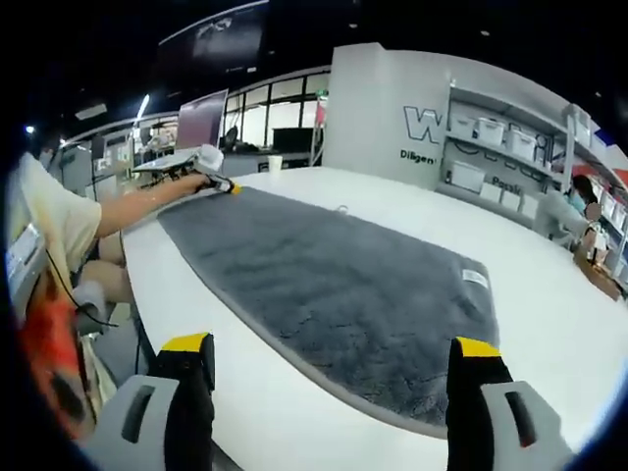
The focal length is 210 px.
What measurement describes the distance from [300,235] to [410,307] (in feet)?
0.71

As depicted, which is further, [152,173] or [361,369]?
[152,173]

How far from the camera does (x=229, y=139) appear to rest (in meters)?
2.69

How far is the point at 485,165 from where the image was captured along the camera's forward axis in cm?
186.7

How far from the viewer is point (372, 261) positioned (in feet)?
0.99

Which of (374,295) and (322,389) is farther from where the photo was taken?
(374,295)

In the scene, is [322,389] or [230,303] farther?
[230,303]

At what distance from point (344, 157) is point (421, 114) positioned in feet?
4.24

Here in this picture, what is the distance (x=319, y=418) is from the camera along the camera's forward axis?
0.367ft

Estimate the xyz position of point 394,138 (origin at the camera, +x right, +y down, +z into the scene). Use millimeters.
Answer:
(941, -1424, 2426)

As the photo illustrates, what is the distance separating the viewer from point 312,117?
348.1 centimetres

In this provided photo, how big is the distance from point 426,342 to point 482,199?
226.1 cm

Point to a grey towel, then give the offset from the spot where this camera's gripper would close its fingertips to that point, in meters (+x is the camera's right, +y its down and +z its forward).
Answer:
(334, 275), offset (0.001, -0.016, 0.137)

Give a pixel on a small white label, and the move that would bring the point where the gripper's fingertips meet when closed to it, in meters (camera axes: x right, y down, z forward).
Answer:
[475,278], offset (0.237, 0.000, 0.147)

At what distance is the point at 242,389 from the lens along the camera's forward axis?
4.91 inches

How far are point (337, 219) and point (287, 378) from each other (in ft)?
1.11

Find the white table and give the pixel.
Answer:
(549, 324)

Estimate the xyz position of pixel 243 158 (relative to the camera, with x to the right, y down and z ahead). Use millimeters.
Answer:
(-996, -1061, 2263)

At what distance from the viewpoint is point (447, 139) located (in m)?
2.03

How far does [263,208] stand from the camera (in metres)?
0.47
